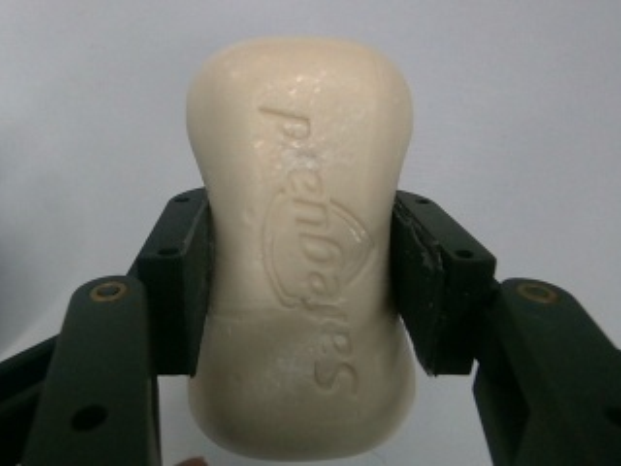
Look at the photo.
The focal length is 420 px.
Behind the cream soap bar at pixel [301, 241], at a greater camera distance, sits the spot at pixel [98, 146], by 0.100 meters.
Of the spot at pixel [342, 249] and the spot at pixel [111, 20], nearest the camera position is the spot at pixel [342, 249].
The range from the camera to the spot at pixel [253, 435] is 0.076 meters.
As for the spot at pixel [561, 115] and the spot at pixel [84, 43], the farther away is the spot at pixel [561, 115].
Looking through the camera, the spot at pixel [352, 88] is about 0.074 meters away.
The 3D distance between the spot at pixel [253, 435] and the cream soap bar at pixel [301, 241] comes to 0.037 meters.
